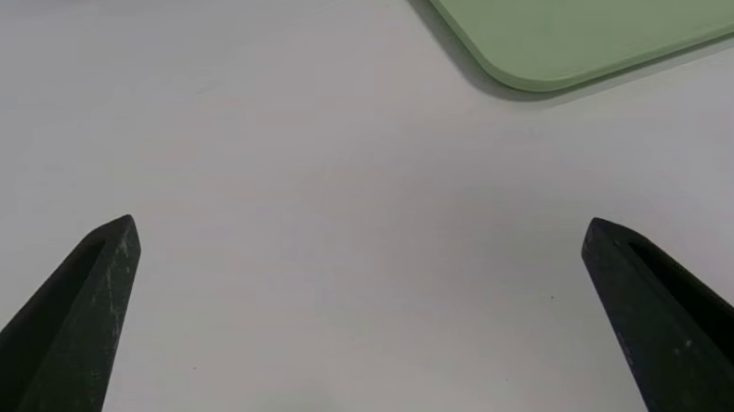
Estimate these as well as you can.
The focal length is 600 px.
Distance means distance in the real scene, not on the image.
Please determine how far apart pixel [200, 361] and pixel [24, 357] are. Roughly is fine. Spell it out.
eighteen centimetres

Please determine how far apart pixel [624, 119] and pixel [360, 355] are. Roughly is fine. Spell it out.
nineteen centimetres

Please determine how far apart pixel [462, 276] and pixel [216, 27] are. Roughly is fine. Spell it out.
twenty-three centimetres

